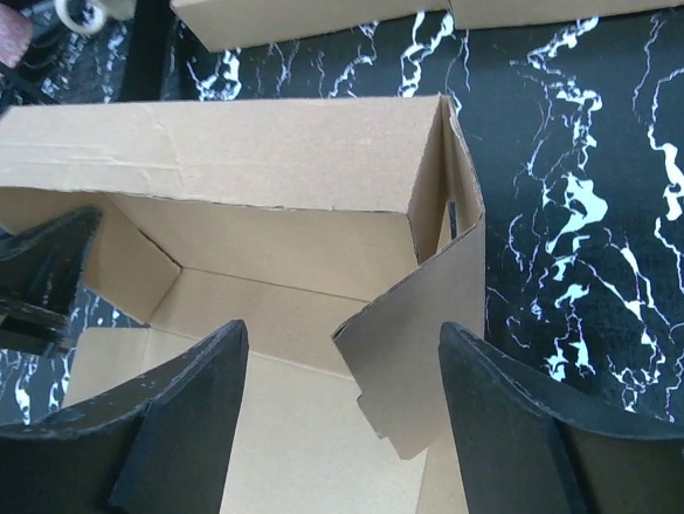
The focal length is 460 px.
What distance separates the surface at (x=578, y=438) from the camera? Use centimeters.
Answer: 5.9
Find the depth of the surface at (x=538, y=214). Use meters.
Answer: 0.316
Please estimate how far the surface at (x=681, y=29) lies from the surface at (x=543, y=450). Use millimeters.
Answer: 366
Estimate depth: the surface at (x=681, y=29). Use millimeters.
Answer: 313
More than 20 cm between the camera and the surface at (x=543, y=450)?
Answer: No.
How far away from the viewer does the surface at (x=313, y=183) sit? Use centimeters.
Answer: 17.3
